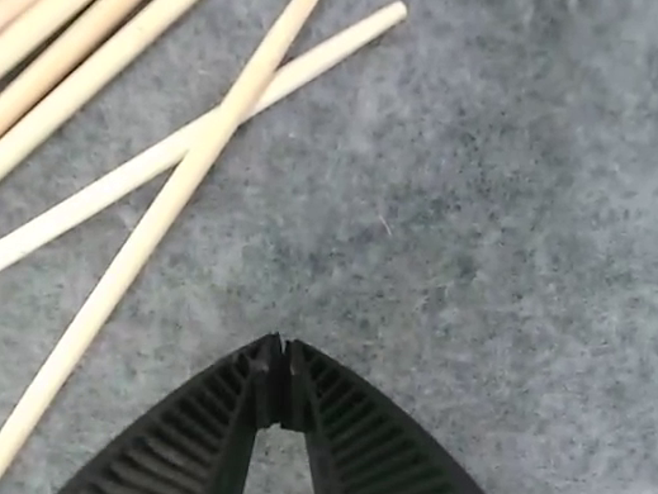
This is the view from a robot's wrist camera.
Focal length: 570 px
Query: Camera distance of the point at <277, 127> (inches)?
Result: Around 5.5 in
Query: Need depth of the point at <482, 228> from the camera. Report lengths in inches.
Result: Around 6.0 in
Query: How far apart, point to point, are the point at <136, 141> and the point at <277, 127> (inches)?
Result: Around 1.3 in
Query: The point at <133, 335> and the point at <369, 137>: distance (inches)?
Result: Around 3.0 in
